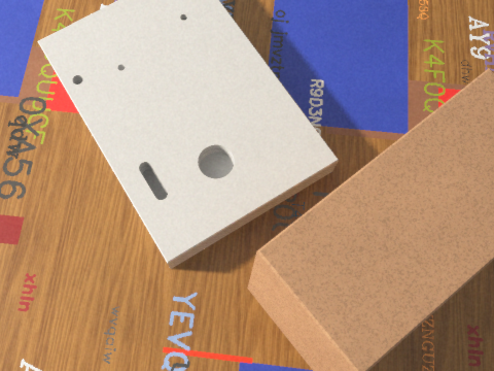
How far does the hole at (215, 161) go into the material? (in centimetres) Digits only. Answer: 1.1
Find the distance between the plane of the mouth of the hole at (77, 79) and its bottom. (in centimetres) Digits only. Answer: 0.8
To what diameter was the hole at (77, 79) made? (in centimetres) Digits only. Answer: 0.6
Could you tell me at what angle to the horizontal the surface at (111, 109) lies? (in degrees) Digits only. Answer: 0
